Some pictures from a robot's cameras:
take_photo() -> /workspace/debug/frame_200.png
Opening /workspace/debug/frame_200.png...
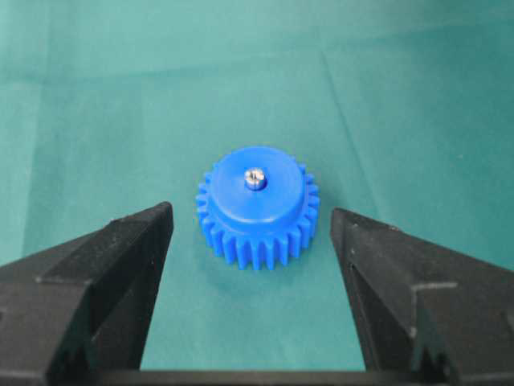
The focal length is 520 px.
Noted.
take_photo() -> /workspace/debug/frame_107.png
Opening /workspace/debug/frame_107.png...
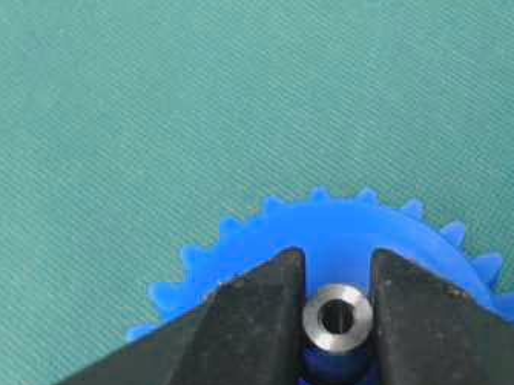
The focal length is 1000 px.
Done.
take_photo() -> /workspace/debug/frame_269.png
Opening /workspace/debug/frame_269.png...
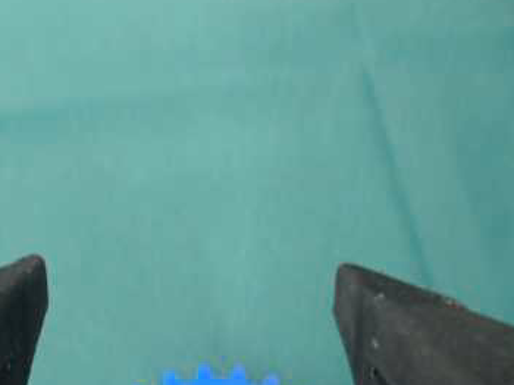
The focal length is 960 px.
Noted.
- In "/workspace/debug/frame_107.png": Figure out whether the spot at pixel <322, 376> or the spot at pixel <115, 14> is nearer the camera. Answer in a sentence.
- Between the spot at pixel <115, 14> and the spot at pixel <322, 376>, the one closer to the camera is the spot at pixel <322, 376>.
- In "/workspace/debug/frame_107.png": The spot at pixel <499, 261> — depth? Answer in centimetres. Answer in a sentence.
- Measured from the camera, the spot at pixel <499, 261> is 18.3 cm away.
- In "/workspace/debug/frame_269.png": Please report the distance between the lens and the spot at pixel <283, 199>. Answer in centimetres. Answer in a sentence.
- The spot at pixel <283, 199> has a depth from the camera of 32.7 cm.
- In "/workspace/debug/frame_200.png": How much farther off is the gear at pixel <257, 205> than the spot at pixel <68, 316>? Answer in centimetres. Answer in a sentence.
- The range offset of the gear at pixel <257, 205> beyond the spot at pixel <68, 316> is 22.3 cm.
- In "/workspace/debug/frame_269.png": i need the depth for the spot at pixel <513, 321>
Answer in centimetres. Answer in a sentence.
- The spot at pixel <513, 321> appears at a camera distance of 30.2 cm.
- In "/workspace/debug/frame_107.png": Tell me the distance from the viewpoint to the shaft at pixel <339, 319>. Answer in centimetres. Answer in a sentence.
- Looking through the camera, the shaft at pixel <339, 319> is about 14.3 cm away.
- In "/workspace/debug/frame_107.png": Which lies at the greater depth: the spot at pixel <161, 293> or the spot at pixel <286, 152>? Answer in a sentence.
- Depth comparison of the spot at pixel <161, 293> and the spot at pixel <286, 152>: the farther is the spot at pixel <286, 152>.
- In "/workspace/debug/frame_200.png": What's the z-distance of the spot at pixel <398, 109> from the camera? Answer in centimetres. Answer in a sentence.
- The camera is separated from the spot at pixel <398, 109> by 41.1 cm.
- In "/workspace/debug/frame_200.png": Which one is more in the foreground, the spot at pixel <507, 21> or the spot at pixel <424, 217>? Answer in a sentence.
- Depth-wise, of the spot at pixel <507, 21> and the spot at pixel <424, 217>, the nearer is the spot at pixel <424, 217>.
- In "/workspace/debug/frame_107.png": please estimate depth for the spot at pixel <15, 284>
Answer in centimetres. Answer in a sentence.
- The distance from the camera to the spot at pixel <15, 284> is 22.7 cm.
